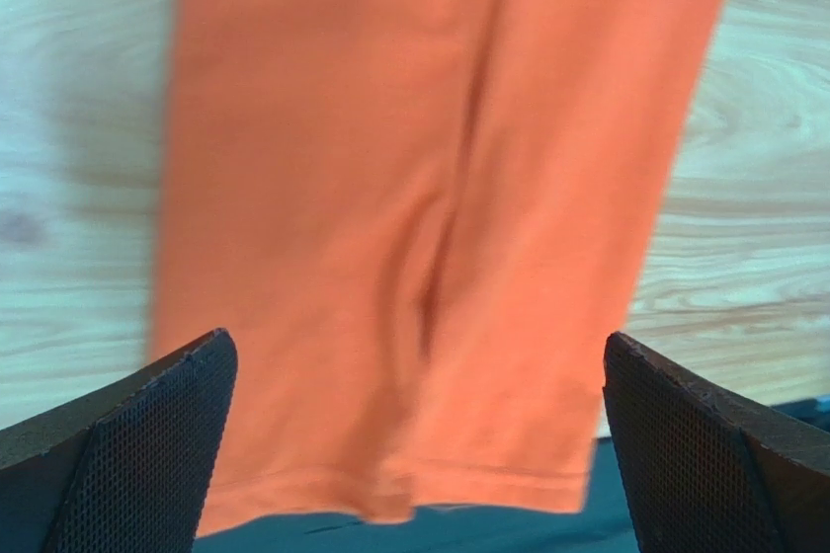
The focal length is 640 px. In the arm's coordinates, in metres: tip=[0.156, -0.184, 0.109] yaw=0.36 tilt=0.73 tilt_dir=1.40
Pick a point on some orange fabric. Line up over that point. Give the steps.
Orange fabric: pixel (440, 51)
Where the gripper would land: (304, 251)
Offset right in the picture: about 0.054 m
Offset up in the picture: about 0.074 m
Picture right, in the arm's axes = (cos(yaw), sin(yaw)) = (cos(0.36), sin(0.36)) = (0.936, 0.352)
Picture up, in the arm's axes = (-sin(yaw), cos(yaw)) = (-0.352, 0.936)
Move = offset right * picture right + offset up * picture up = 0.054 * (0.936, 0.352) + 0.074 * (-0.352, 0.936) = (0.024, 0.088) m
Target = tip + move = (0.156, -0.184) + (0.024, 0.088) = (0.180, -0.096) m
Distance to move = sqrt(0.024^2 + 0.088^2) = 0.091 m
Lined up before the move (within 0.02 m)? 0.091 >= 0.02, so no
